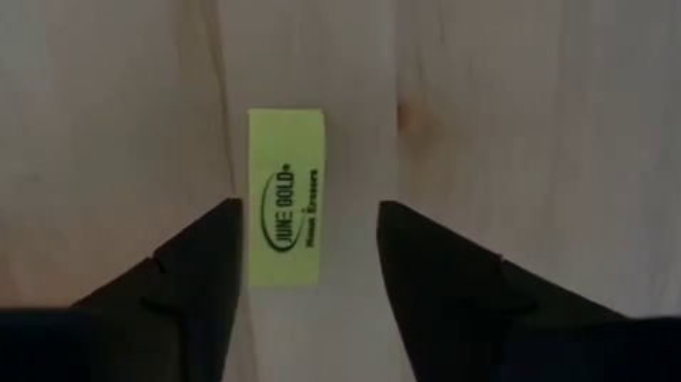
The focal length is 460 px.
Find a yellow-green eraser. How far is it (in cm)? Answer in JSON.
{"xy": [285, 217], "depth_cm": 12.9}
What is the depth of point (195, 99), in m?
0.12
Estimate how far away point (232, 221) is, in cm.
9.3
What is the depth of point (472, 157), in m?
0.13
